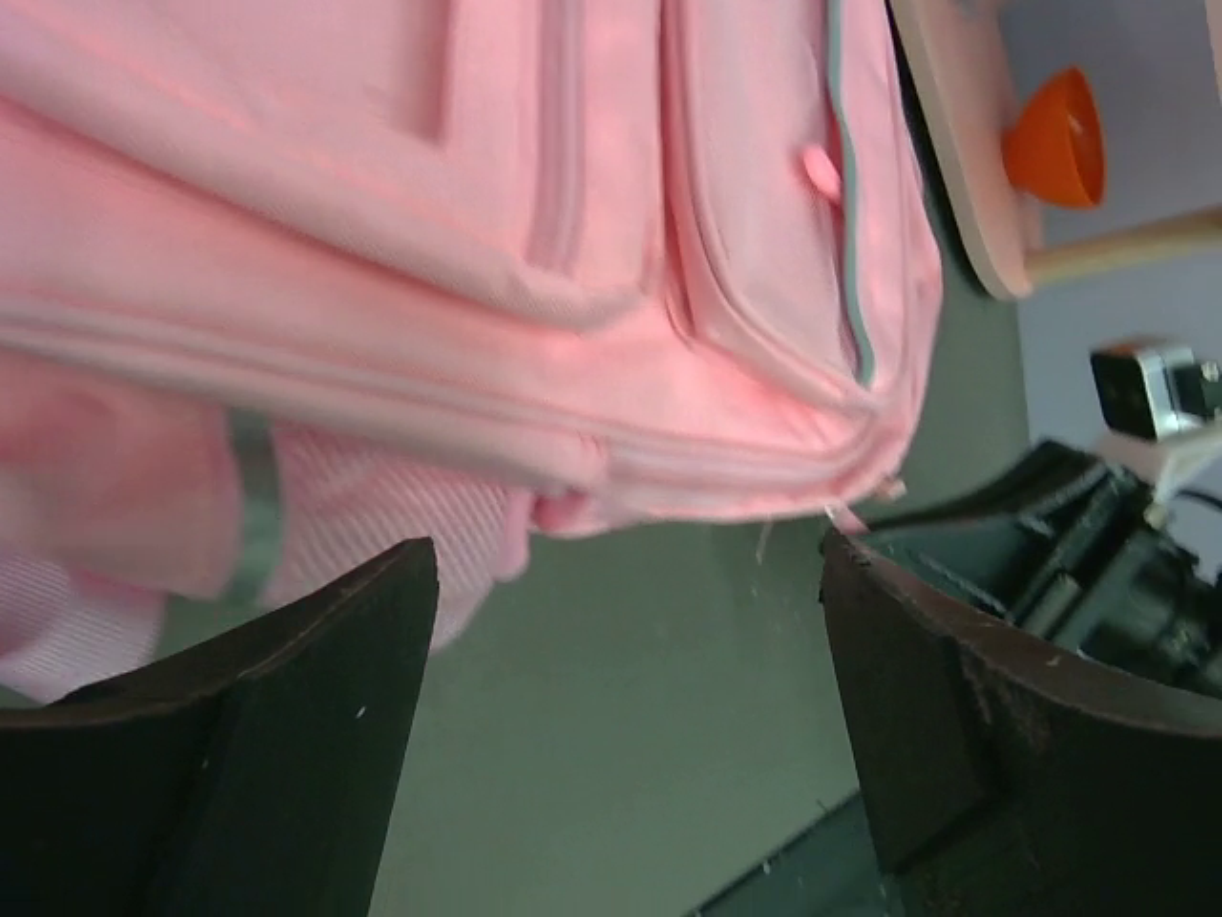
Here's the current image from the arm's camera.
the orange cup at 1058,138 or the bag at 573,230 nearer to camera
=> Between the orange cup at 1058,138 and the bag at 573,230, the one that comes first in depth is the bag.
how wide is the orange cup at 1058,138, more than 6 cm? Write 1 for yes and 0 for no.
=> 1
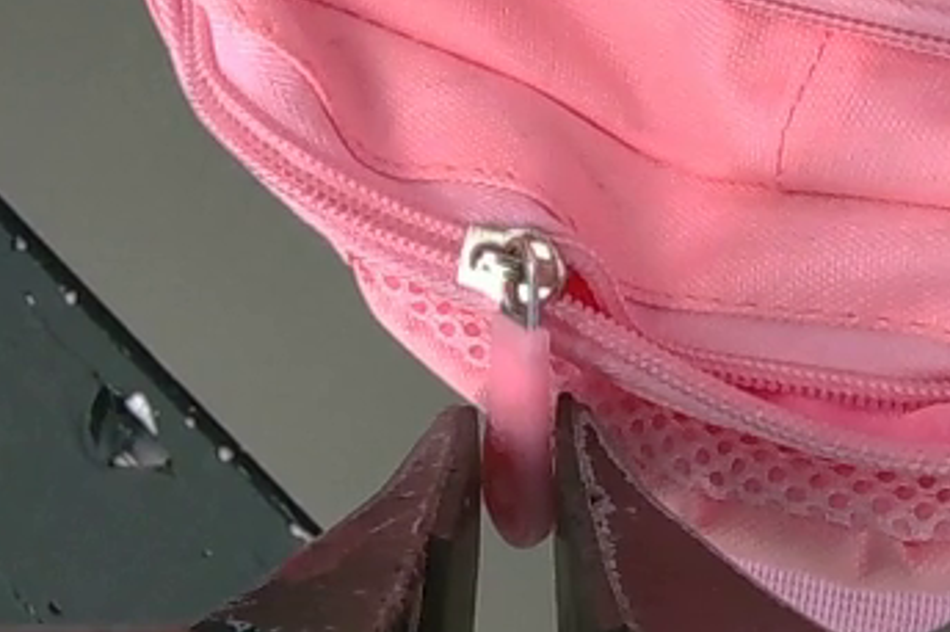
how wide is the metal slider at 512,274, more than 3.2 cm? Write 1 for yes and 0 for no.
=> 0
